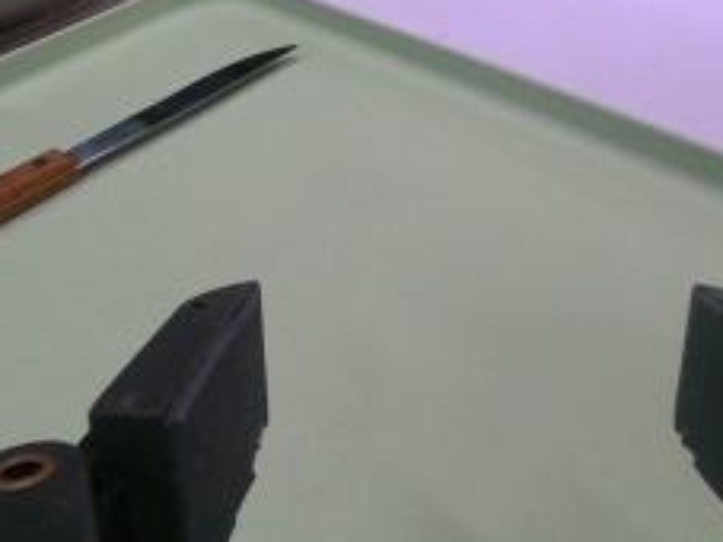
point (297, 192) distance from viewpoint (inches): 10
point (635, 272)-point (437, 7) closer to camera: point (635, 272)
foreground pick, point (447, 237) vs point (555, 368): point (555, 368)
